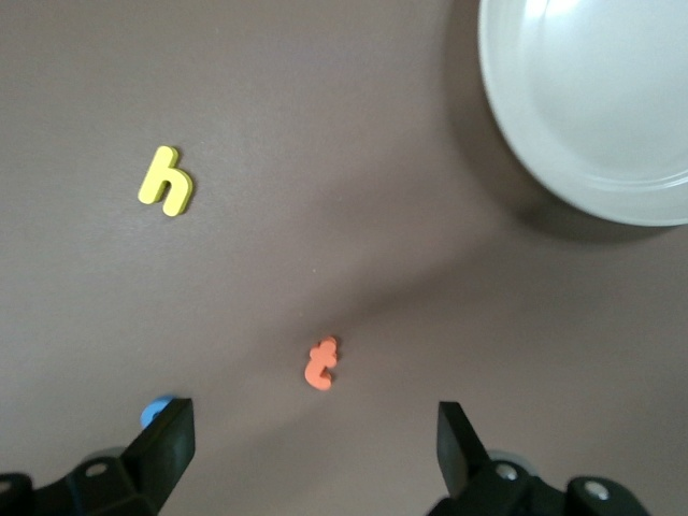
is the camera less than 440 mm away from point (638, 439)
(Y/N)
Y
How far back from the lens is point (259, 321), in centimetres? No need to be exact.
Around 25 cm
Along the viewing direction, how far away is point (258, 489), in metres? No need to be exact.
Around 0.27 m
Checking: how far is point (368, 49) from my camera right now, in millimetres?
Around 220 mm
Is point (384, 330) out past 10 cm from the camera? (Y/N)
Y
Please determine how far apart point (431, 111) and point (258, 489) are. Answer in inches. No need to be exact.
Around 10 in
